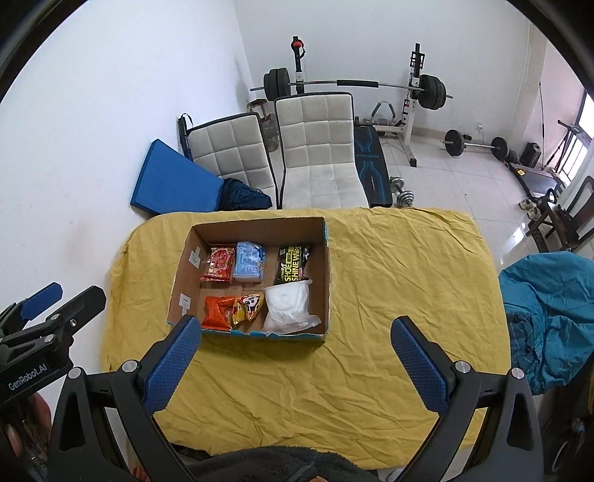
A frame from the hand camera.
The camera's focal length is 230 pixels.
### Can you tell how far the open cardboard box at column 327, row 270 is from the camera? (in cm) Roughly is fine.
Around 45 cm.

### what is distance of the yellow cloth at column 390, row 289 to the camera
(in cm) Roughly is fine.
Around 50 cm.

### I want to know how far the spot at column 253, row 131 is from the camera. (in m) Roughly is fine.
Around 0.92 m.

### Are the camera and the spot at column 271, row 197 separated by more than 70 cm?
Yes.

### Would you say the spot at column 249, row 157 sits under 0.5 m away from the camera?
No.

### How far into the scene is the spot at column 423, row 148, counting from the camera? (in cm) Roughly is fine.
Around 190 cm.

